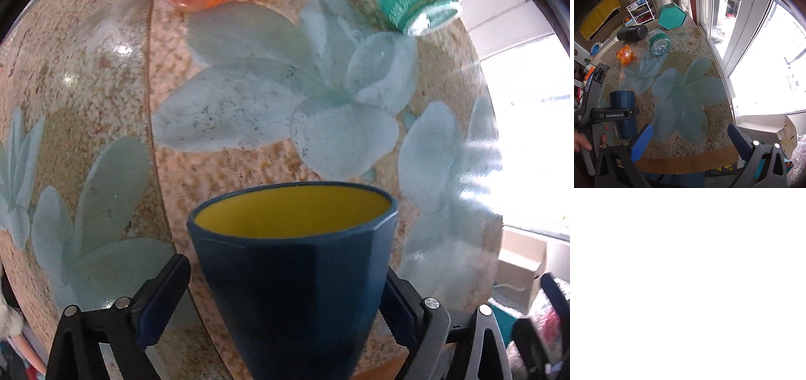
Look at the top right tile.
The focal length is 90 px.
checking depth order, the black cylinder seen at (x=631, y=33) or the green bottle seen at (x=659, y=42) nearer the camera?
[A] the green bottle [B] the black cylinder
A

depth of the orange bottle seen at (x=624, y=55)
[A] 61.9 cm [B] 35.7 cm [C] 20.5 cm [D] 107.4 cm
C

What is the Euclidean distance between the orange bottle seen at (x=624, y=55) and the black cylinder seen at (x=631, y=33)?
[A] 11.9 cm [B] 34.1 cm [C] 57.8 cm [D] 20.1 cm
A

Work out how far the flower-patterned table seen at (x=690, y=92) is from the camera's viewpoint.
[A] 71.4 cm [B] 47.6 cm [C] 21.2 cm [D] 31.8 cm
C

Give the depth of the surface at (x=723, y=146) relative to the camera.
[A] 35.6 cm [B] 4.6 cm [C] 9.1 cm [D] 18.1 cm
D

